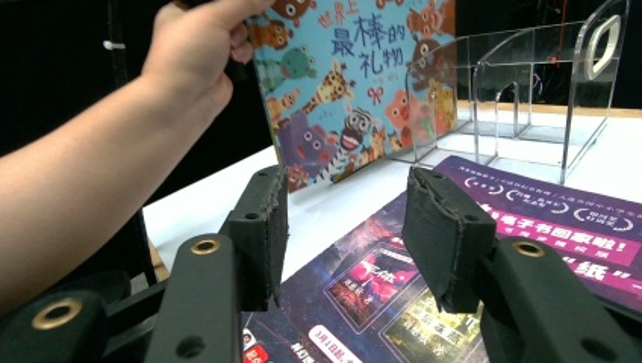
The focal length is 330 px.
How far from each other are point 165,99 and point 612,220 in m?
0.33

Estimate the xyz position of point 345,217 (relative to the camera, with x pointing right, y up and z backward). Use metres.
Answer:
(0.028, -0.039, -0.361)

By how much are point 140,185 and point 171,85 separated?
0.277ft

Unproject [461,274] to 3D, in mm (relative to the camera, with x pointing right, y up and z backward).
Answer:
(34, -22, -79)

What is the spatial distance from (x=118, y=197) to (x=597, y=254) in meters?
0.32

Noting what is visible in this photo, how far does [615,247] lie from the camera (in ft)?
0.62

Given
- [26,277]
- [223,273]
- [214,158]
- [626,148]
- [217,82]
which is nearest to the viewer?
[223,273]

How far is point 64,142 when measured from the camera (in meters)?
0.23

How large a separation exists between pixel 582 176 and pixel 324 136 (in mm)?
264

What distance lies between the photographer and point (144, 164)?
261mm

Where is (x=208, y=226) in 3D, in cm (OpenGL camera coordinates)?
(-14.3, -5.7, -41.9)

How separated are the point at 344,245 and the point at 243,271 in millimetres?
172

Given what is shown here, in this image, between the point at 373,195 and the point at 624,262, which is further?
the point at 373,195

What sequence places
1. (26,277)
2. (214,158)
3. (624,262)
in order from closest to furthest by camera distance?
1. (624,262)
2. (26,277)
3. (214,158)

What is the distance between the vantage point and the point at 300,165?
378 millimetres

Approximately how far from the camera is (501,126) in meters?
0.45

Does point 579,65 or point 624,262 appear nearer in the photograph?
point 624,262

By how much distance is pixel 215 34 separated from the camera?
270 mm

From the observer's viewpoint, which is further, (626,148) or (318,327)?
(626,148)

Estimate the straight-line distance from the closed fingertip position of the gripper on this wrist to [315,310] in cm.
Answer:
11.2

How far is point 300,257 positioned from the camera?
32.1 centimetres

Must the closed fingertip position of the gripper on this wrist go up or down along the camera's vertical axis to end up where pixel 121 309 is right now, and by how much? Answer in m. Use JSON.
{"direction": "down", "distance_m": 0.019}

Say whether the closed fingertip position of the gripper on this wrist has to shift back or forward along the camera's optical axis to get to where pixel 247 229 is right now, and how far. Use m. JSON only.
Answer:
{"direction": "back", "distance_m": 0.038}

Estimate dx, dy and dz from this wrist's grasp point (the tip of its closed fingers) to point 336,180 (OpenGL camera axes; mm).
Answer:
(13, 7, -318)

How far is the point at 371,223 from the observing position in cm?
25.6

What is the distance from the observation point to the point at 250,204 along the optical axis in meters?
0.08

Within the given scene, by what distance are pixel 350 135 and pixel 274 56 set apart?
0.424ft
